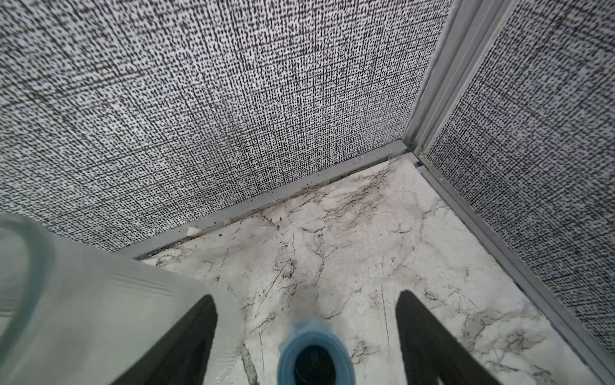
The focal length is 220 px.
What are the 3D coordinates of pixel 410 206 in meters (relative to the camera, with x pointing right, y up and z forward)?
(0.156, -0.025, 0.302)

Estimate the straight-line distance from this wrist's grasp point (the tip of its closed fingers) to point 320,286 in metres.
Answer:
0.167

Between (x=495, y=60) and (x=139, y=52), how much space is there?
14.42 inches

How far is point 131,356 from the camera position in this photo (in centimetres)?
10.0

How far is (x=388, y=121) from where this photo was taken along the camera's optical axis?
341 mm

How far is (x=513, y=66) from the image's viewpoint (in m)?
0.239

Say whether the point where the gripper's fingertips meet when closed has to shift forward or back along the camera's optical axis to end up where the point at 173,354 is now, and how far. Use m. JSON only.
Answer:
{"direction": "back", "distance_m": 0.027}

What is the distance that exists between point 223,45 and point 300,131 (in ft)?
0.424

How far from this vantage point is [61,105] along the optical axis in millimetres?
167

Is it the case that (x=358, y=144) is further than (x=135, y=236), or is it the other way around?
(x=358, y=144)

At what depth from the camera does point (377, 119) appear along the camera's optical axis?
328mm

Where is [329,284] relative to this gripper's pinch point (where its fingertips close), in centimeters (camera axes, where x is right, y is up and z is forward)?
(3.5, -5.5, 15.6)

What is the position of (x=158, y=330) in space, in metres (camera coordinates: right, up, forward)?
(-0.076, -0.073, 0.117)

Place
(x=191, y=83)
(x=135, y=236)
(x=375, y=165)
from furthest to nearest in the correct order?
(x=375, y=165)
(x=135, y=236)
(x=191, y=83)

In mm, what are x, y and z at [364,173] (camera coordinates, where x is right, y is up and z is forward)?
(103, 20, 337)

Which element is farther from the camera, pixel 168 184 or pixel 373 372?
pixel 168 184

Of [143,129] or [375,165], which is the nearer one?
[143,129]

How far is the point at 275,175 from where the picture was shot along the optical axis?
1.044 ft

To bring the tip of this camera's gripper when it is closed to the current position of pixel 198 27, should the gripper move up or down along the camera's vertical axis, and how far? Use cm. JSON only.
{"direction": "up", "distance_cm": 16.8}

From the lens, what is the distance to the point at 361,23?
22.1cm

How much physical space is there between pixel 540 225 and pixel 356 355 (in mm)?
268

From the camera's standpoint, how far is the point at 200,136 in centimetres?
23.3

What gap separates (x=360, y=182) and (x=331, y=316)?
177 mm

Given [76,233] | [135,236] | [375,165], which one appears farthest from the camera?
[375,165]

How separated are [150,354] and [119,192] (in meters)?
0.231

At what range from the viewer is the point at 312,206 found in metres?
0.310

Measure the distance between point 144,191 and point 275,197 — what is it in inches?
6.32
